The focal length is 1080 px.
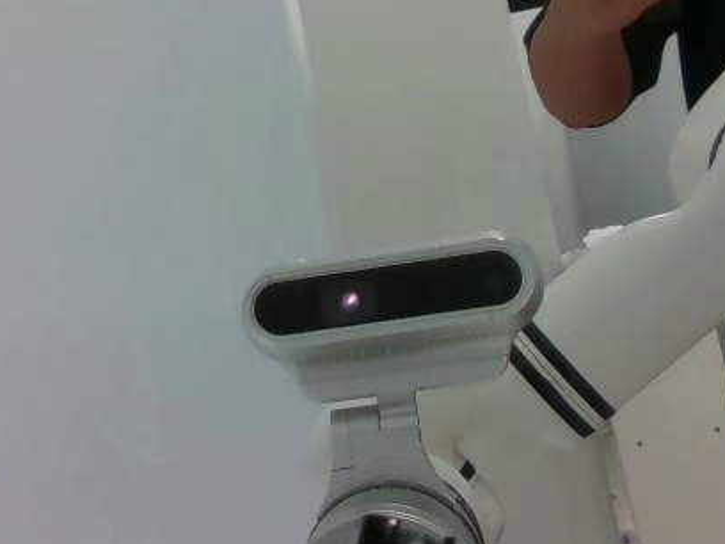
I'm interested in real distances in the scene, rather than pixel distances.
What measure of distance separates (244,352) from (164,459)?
0.091 metres

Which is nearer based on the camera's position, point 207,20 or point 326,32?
point 207,20

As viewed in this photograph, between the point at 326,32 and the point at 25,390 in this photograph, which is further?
the point at 326,32

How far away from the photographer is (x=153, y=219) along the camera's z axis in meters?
0.750

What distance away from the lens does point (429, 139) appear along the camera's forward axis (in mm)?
1759

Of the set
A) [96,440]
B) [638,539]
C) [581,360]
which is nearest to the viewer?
[581,360]

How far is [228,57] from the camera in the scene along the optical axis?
75.3 centimetres

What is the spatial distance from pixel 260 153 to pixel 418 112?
3.399ft

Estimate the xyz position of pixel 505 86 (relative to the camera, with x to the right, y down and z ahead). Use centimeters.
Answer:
(23.6, -30.8, 179.7)

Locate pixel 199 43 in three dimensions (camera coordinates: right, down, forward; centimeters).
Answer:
(-11.5, -16.1, 75.4)

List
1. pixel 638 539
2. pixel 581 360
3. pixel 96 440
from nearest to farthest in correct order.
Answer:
pixel 581 360 → pixel 96 440 → pixel 638 539

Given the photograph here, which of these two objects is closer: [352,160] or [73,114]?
[73,114]

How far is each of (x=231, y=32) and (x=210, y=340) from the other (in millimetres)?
217

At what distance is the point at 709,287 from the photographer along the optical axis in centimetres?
50.1

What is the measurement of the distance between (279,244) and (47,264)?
0.164m

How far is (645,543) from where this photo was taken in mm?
1731

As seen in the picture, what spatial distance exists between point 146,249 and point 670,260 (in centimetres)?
38.1

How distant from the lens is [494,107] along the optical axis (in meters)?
1.793

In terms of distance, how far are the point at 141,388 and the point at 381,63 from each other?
3.614 ft

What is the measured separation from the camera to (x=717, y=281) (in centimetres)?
49.9

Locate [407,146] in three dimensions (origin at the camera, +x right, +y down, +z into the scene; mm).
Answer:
(74, -203, 1751)

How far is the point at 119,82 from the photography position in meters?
0.754

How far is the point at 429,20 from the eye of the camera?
1.770 m
